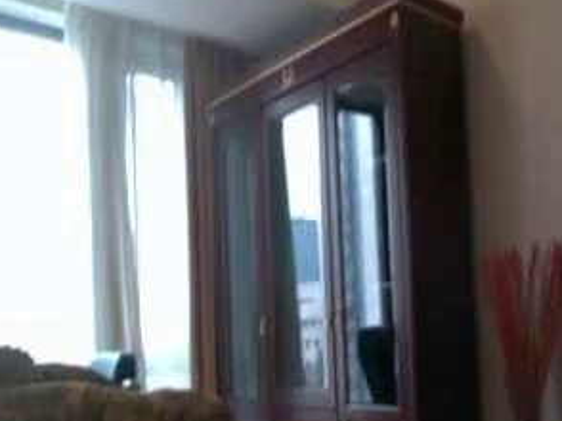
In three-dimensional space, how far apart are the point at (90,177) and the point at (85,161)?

about 5 centimetres

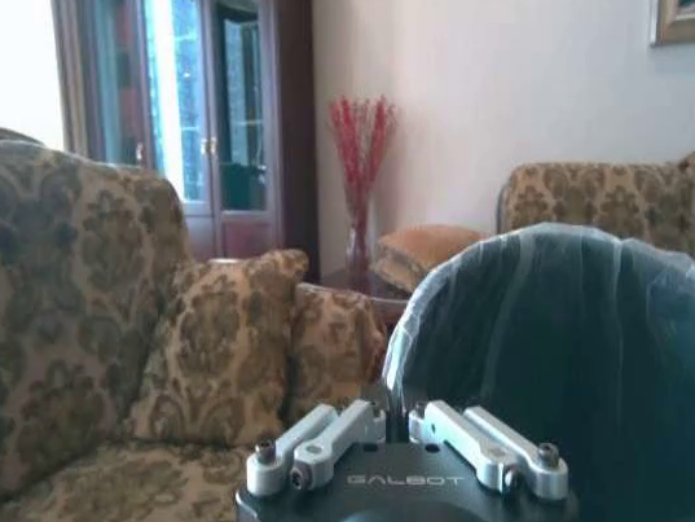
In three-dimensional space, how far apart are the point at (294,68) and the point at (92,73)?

about 143 centimetres

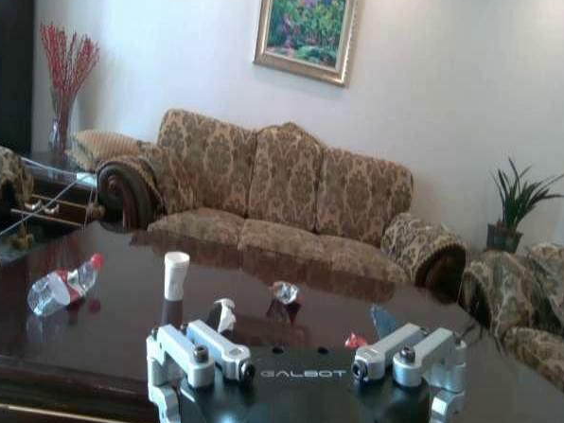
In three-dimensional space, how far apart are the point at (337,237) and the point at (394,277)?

about 58 centimetres

